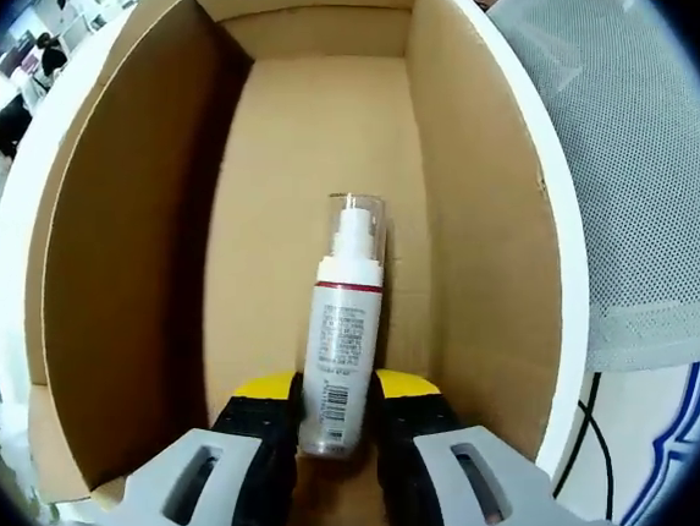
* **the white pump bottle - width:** 1.1 inches
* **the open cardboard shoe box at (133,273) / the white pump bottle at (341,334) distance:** 3.9 inches
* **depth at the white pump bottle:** 3.9 inches
